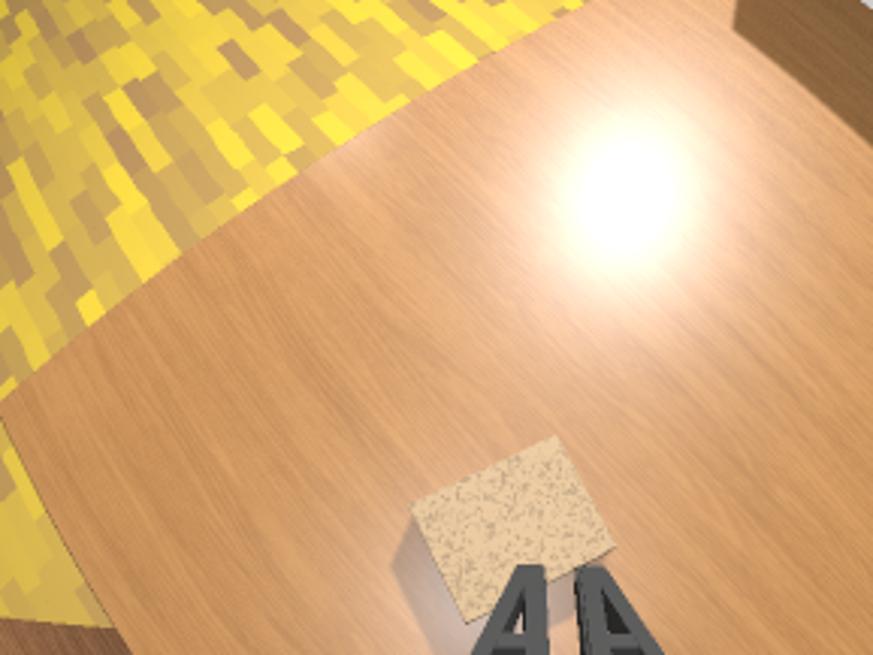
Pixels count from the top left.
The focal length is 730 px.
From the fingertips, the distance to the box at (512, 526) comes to 29.9 centimeters.
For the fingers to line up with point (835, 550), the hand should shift 20.9 centimeters to the right.
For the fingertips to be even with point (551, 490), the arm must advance 25.7 centimeters.
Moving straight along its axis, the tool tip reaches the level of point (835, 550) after 26.3 centimeters.
